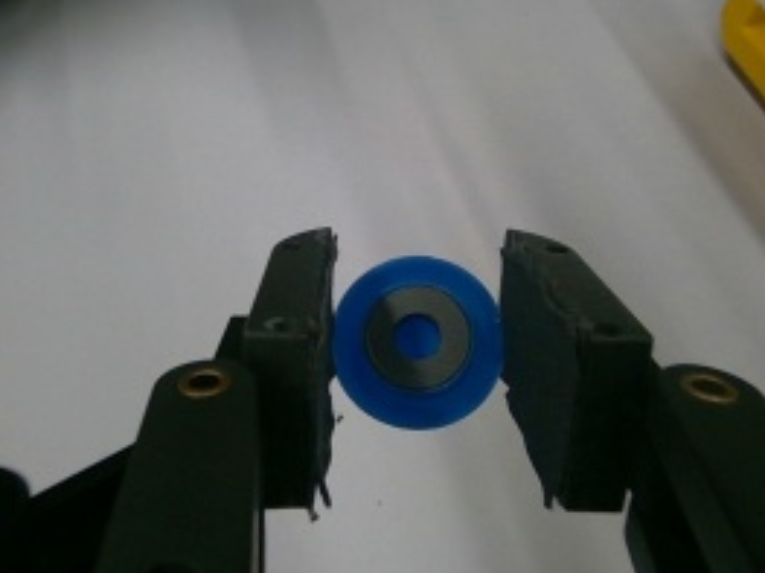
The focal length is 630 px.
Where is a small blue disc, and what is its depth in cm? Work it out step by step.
Pixel: (417, 324)
Edge pixels: (417, 257), (417, 429)
Span in pixels = 429 − 257 = 172 px
True span ≈ 2.4 cm
Depth = focal length × true span / span in pixels = 630 × 2.4 / 172 = 8.8 cm
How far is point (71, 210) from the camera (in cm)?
27.0
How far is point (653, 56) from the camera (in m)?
0.30
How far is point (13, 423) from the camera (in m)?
0.23
